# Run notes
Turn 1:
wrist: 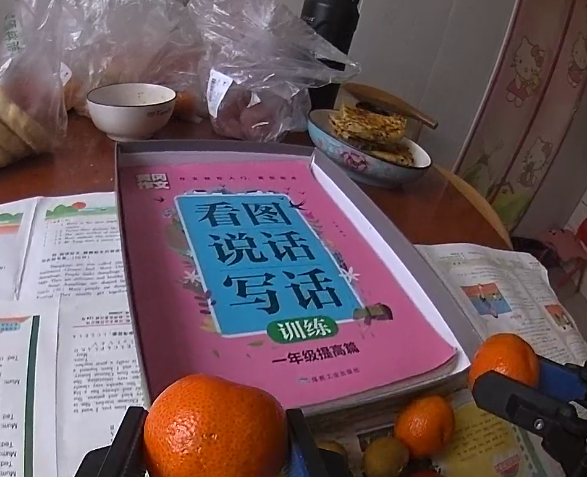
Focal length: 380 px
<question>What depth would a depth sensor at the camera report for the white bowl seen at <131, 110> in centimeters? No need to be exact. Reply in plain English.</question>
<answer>Depth: 40 cm.</answer>
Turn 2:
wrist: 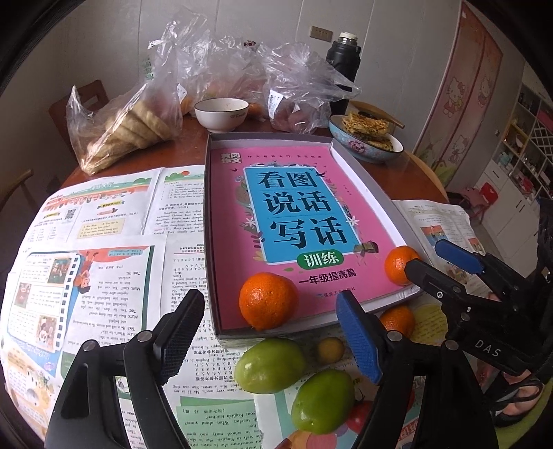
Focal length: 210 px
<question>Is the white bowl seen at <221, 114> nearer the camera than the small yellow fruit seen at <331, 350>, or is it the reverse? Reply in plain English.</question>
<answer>The small yellow fruit.</answer>
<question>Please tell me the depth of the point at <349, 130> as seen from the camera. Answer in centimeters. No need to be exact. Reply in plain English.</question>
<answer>39 cm.</answer>
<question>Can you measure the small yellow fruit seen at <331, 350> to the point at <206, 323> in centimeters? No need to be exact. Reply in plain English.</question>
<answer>About 10 cm, straight-line.</answer>
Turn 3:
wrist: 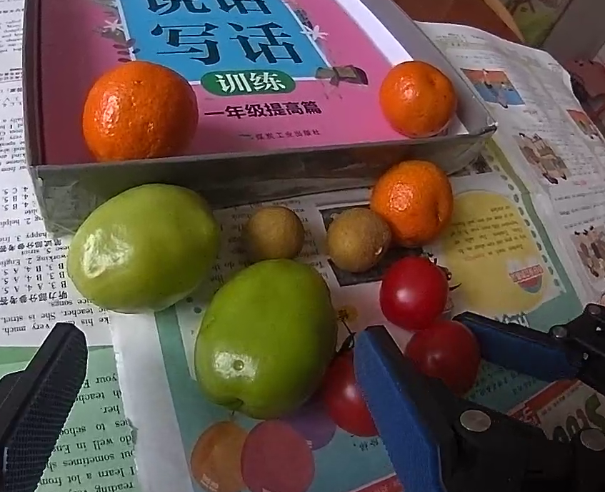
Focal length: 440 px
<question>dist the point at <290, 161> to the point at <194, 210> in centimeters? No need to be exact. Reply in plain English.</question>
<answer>I'd say 5 cm.</answer>
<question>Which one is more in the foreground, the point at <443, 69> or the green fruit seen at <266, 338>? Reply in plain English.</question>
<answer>I'd say the green fruit seen at <266, 338>.</answer>
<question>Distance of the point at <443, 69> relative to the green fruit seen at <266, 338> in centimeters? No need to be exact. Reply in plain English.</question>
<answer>Estimated: 20 cm.</answer>
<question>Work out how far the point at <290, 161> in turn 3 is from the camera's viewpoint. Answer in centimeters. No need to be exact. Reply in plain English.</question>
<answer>That's 16 cm.</answer>
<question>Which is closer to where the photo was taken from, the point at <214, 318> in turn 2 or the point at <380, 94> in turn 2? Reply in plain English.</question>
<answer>The point at <214, 318> in turn 2 is the nearer one.</answer>
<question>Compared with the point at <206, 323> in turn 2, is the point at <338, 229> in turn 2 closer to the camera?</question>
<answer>no</answer>
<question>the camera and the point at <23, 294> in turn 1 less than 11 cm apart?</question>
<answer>no</answer>
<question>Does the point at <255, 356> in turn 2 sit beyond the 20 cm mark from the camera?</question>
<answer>no</answer>
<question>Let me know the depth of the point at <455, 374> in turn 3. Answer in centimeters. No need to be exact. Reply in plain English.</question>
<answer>I'd say 15 cm.</answer>
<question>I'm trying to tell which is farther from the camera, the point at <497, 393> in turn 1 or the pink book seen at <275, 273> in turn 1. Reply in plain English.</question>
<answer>My answer is the pink book seen at <275, 273> in turn 1.</answer>
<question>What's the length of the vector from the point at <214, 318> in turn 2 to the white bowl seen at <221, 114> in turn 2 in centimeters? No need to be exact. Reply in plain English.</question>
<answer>roughly 36 cm</answer>
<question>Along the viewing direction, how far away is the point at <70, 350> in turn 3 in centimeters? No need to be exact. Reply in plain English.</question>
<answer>That's 10 cm.</answer>
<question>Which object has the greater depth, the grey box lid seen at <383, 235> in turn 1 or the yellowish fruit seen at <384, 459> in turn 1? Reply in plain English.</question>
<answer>My answer is the grey box lid.</answer>
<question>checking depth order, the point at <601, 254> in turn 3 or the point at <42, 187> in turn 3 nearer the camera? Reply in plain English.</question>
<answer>That would be the point at <42, 187> in turn 3.</answer>
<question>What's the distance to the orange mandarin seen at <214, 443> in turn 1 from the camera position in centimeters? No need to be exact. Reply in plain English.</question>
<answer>Its depth is about 8 cm.</answer>
